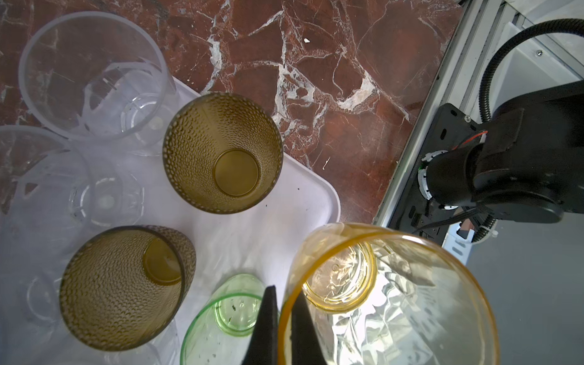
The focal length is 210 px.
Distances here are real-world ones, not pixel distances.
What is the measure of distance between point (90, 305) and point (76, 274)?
0.078 feet

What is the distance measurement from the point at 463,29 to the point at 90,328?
53.0 centimetres

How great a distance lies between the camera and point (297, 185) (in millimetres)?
246

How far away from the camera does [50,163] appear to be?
0.663 feet

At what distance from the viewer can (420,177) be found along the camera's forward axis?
0.267m

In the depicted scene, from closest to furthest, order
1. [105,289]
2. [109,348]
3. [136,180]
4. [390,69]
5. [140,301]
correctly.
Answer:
[109,348] → [105,289] → [140,301] → [136,180] → [390,69]

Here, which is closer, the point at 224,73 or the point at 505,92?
the point at 224,73

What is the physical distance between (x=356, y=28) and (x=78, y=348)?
0.454 metres

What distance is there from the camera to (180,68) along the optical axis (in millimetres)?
238

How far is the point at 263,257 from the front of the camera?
232 mm

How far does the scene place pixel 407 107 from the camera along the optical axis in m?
0.289

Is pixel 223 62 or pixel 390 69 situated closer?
pixel 223 62

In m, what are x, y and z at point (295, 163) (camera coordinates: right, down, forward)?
(0.005, -0.020, 0.242)

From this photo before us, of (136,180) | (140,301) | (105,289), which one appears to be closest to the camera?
(105,289)

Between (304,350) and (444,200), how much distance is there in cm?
26.4

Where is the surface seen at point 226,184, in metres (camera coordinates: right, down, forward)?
(-0.071, 0.002, 0.229)

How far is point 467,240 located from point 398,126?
172mm

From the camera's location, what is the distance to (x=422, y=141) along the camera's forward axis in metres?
0.286

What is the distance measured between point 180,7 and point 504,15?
482mm

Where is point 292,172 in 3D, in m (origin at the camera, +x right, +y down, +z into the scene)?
(0.000, -0.012, 0.247)

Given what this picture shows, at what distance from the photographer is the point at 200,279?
0.718ft

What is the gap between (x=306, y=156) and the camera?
25.6 centimetres
